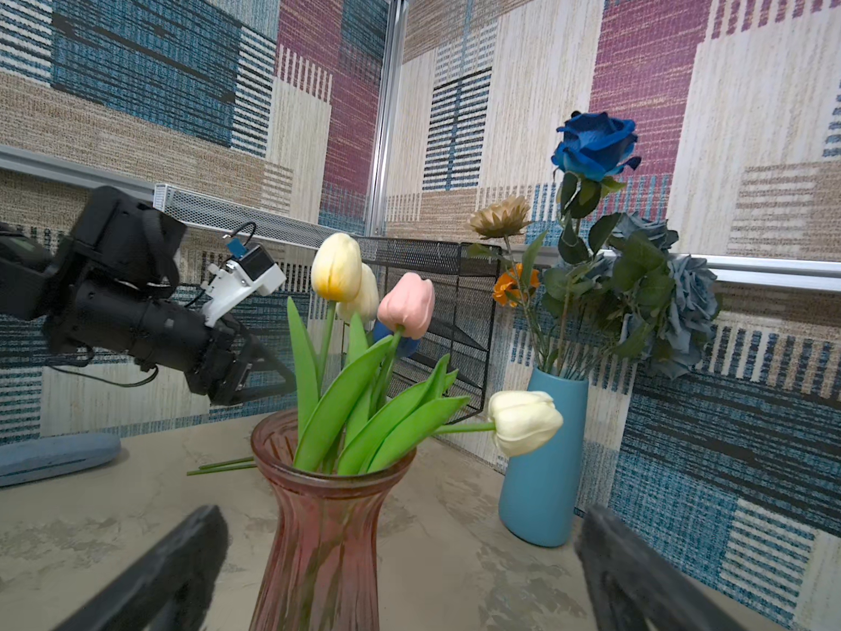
Is the yellow tulip at x=336, y=261 too wide to fit between gripper fingers opened all the way to 1.6 centimetres? Answer in JSON.
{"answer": true}
Camera directions only: what left/right, up/down and forward/back move takes the yellow tulip at x=336, y=261 to the blue vase at x=543, y=474? [centimeters] Round it. Count right and down and forward as positive. Answer in JSON.
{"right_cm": 23, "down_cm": 23, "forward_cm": 24}
Which horizontal direction in the frame leads the pink vase at x=318, y=592 to the blue vase at x=543, y=474? Answer in JSON.
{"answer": "right"}
In image coordinates, must the yellow tulip at x=336, y=261 move up or down to reach the pink vase at x=318, y=592? Answer in JSON.
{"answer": "down"}
With fingers that open to 2 centimetres, is the pink tulip at x=405, y=309 narrow enough for the gripper to close around it? Answer in JSON.
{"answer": false}
To reach the pink tulip at x=405, y=309, does the blue vase at x=543, y=474 need to go left or right, judging by the image? Answer in JSON.
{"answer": "left"}
